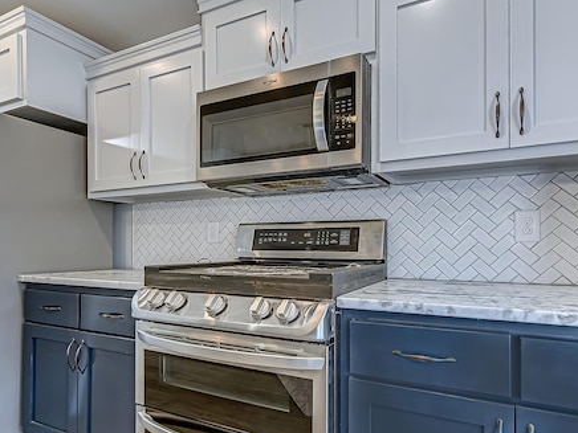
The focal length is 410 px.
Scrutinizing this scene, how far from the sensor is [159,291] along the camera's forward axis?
1.61 m

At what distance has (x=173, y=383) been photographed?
5.05 ft

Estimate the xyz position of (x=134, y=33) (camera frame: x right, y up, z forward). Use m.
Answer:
(-0.98, 1.17, 2.75)

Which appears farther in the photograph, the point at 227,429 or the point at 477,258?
the point at 477,258

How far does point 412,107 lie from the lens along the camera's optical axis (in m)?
1.56

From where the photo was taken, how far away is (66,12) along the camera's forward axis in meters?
2.49

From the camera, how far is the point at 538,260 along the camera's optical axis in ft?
5.20

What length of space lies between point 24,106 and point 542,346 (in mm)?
2677

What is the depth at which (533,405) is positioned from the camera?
38.7 inches

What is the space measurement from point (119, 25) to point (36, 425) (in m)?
2.31

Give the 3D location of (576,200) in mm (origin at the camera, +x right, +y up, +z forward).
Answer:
(1119, 60, 1544)

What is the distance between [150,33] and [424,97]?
1985mm

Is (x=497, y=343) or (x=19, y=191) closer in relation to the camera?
(x=497, y=343)

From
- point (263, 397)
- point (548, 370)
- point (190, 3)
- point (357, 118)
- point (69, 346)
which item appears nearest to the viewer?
point (548, 370)

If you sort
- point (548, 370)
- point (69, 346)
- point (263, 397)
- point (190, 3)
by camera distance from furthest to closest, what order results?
point (190, 3), point (69, 346), point (263, 397), point (548, 370)

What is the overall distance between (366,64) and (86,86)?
1.81m

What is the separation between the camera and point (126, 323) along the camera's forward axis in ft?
5.96

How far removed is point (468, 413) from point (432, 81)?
3.73 feet

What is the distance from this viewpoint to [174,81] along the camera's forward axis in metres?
2.23

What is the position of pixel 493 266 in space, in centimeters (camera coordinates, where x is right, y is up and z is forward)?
(86, -21, 166)

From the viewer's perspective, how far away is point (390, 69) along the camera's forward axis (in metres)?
1.61

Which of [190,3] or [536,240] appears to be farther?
[190,3]

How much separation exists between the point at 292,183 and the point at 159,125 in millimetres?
877
